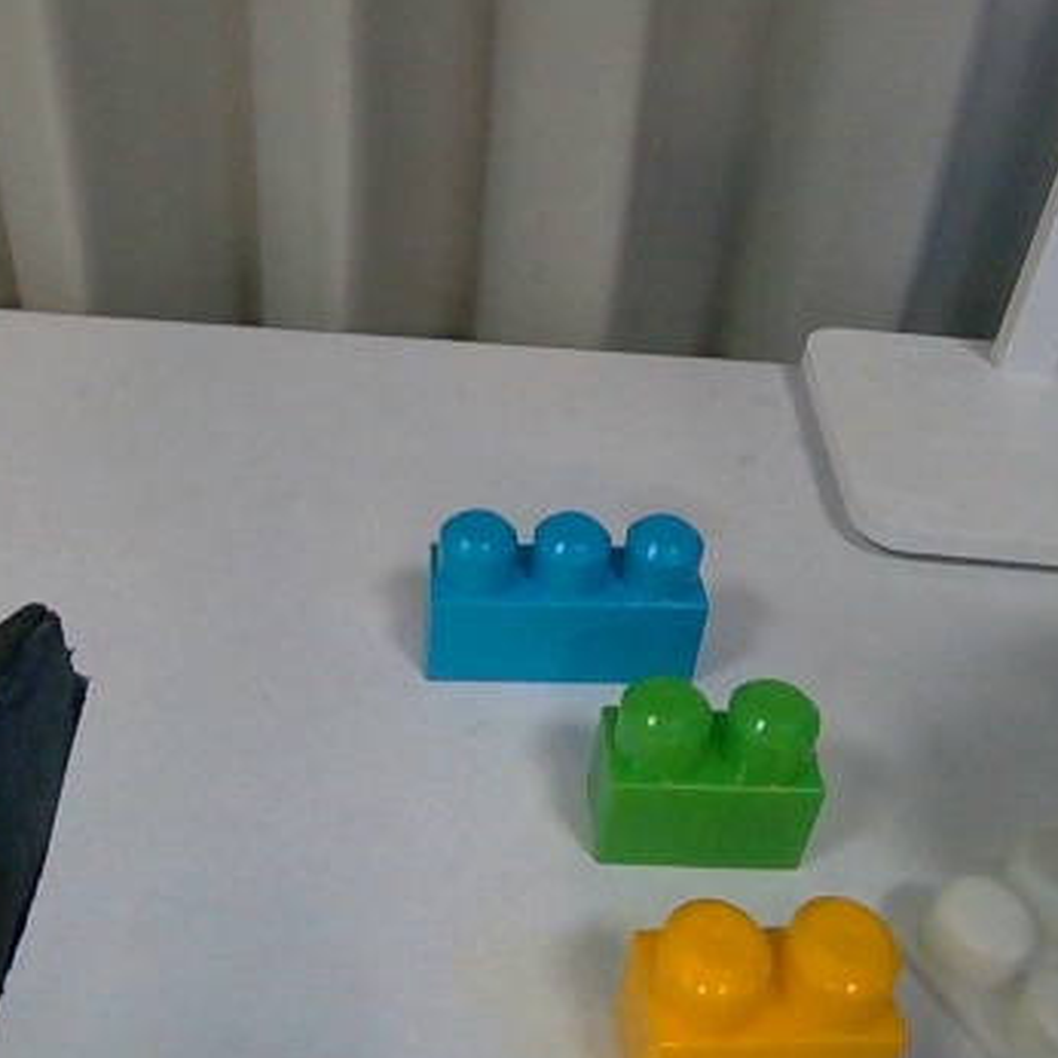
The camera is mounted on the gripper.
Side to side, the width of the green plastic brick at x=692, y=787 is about 2.7 inches.
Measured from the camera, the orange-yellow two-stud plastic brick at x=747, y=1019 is 11.4 inches away.
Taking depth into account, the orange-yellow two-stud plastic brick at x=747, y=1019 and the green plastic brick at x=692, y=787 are 3.0 inches apart.
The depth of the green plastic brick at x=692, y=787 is 14.0 inches.
